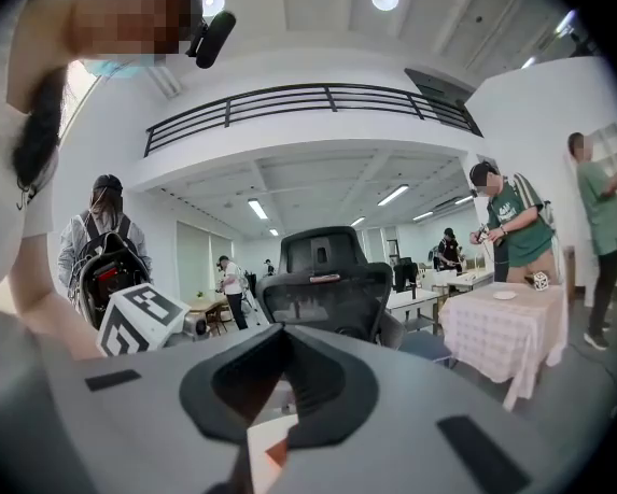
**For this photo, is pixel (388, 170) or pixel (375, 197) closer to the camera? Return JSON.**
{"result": "pixel (388, 170)"}

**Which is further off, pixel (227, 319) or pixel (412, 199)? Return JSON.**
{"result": "pixel (412, 199)"}

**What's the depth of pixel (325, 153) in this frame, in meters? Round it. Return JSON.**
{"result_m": 2.2}

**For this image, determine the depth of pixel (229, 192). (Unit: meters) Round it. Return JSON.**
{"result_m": 2.8}

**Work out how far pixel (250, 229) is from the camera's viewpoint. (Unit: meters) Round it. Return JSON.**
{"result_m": 4.3}

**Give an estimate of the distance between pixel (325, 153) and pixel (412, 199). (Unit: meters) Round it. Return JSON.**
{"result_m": 3.3}

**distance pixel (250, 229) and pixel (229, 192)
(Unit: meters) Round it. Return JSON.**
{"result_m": 1.6}

